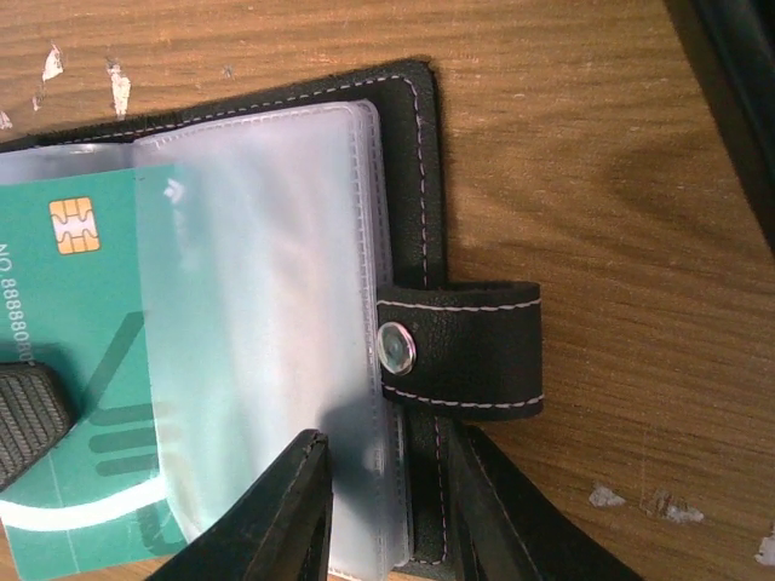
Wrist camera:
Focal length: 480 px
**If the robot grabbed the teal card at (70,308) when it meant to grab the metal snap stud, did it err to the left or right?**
left

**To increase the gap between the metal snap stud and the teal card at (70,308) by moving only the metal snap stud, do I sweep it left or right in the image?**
right

